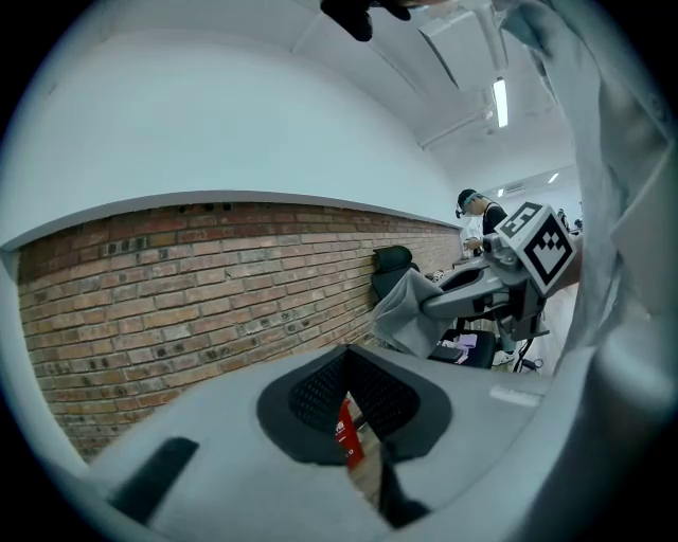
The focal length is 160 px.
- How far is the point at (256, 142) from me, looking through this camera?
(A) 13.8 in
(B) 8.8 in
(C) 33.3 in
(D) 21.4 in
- D
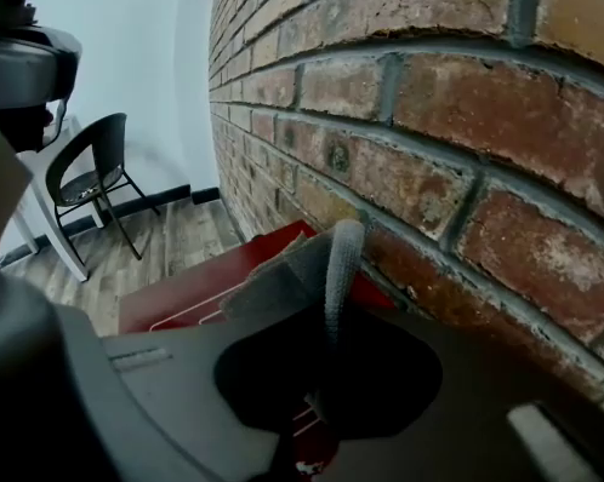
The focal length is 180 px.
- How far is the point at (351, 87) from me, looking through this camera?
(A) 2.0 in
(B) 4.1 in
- B
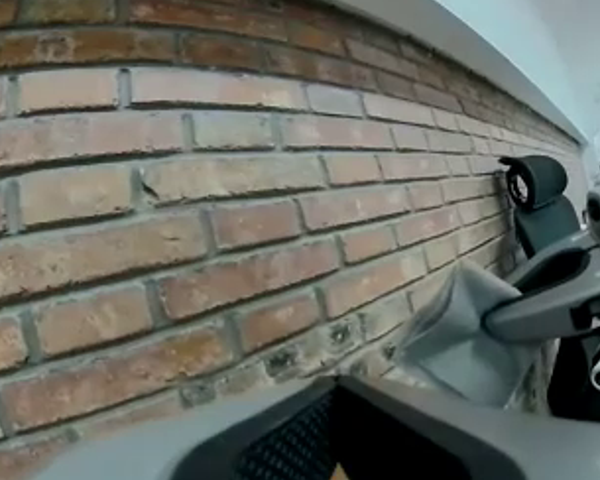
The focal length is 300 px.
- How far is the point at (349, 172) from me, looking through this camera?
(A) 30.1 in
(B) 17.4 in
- B
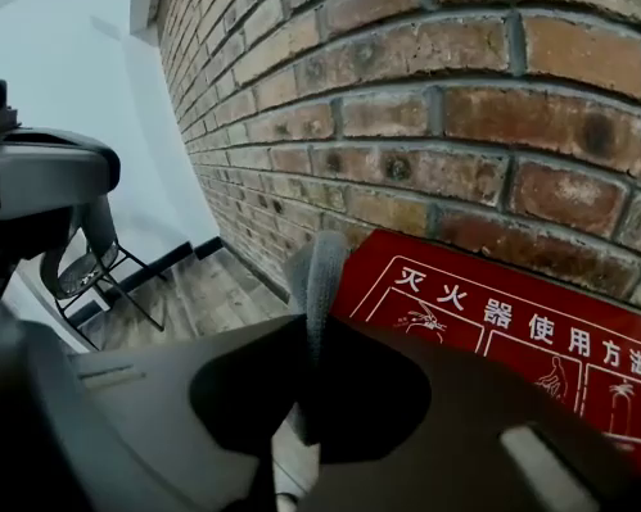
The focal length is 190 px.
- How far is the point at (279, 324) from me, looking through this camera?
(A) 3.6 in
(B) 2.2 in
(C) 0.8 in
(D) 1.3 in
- A
